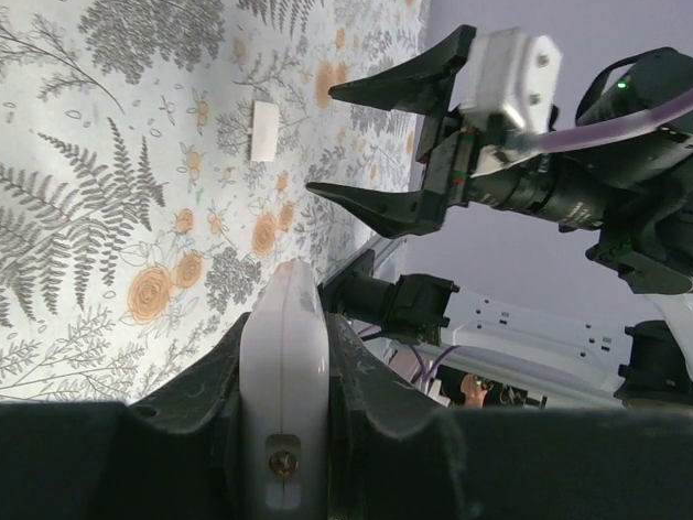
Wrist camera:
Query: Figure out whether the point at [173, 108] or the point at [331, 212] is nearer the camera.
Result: the point at [173, 108]
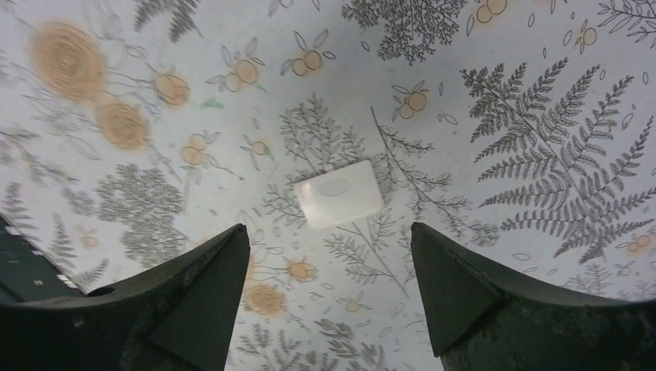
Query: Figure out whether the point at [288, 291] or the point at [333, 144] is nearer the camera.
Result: the point at [333, 144]
